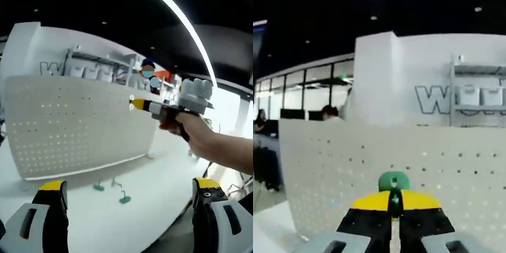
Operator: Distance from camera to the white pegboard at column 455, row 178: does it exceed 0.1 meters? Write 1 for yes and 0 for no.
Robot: 1
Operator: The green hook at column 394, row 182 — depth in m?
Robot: 0.13
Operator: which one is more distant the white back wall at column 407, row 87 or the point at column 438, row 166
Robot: white back wall at column 407, row 87
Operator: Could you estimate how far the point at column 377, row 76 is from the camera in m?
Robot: 2.68
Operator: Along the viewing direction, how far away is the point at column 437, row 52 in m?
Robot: 2.48
